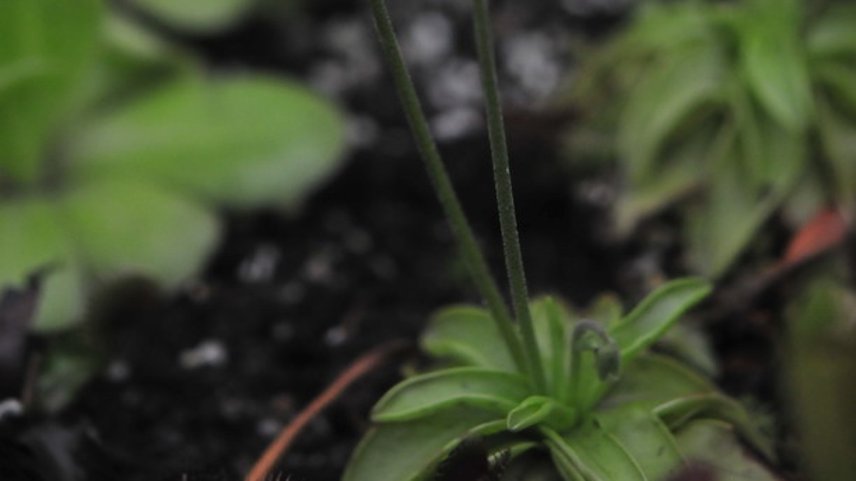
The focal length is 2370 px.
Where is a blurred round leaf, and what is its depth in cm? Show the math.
Pixel: (221, 140)
Edges: (79, 140), (341, 140)
Size in pixels = 341 - 79 = 262 px
True size ≈ 4.2 cm
Distance = focal length * true size / size in pixels = 2370 * 4.2 / 262 = 38.0 cm
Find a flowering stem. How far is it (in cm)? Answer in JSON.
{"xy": [487, 49], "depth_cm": 28.8}
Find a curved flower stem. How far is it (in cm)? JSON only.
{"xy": [399, 62], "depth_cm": 29.1}
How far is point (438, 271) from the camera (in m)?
0.372
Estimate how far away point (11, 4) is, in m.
0.374
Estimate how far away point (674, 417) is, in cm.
31.5
